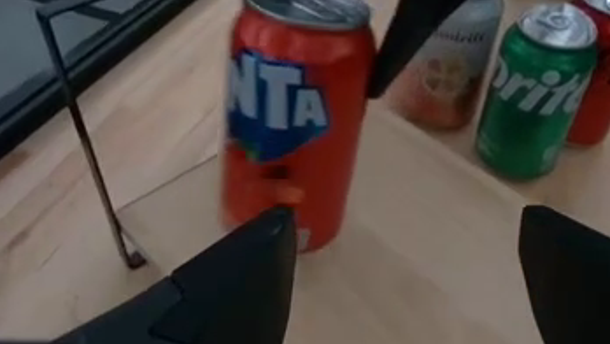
Estimate the camera's range to the orange Fanta can at column 297, row 114. Give it in centimetres. Use a full sentence. The camera sees the orange Fanta can at column 297, row 114 at a depth of 24.2 centimetres.
Which way must you shift to be aligned with the orange Fanta can at column 297, row 114: left or right? Use a full sentence. To reach the orange Fanta can at column 297, row 114, the hand has to go left.
